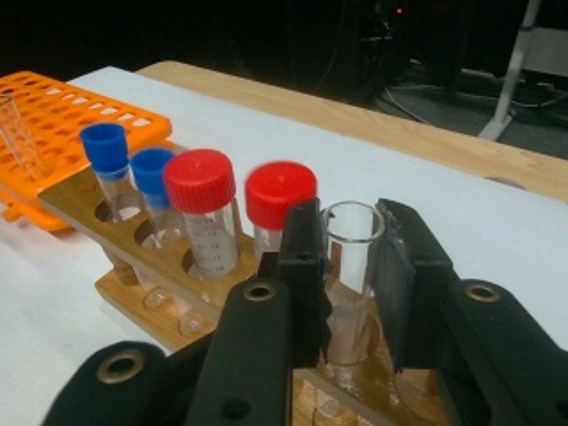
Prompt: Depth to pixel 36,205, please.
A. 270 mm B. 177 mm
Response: A

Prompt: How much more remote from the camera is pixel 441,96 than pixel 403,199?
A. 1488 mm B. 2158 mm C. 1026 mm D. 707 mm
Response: A

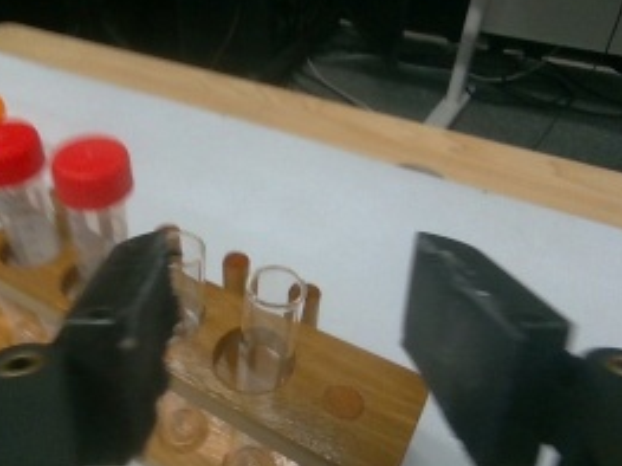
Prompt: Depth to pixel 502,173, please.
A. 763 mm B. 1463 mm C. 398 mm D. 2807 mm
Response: C

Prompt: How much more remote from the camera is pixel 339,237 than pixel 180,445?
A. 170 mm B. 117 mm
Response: B

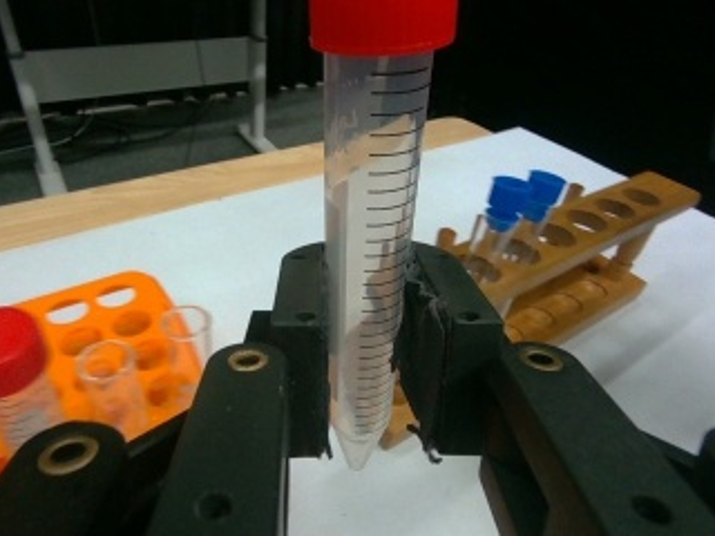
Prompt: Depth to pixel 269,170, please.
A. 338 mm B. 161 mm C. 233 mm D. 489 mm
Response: D

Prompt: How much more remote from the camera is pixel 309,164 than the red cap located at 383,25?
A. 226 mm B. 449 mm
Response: B

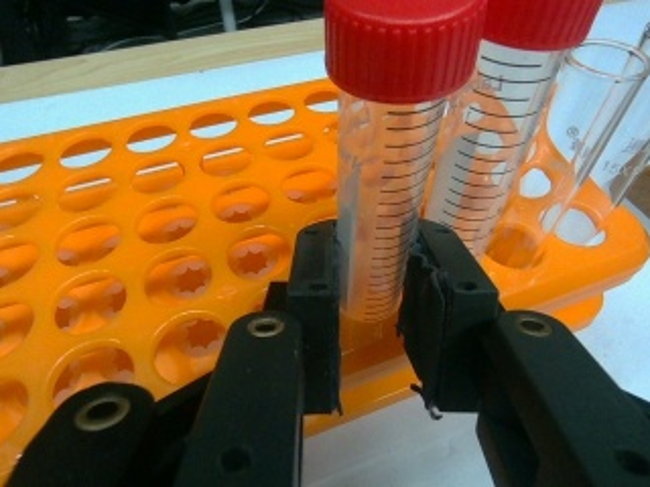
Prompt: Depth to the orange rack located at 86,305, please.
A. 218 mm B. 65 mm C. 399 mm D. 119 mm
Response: D

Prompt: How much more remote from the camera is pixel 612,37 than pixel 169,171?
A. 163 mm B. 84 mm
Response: A

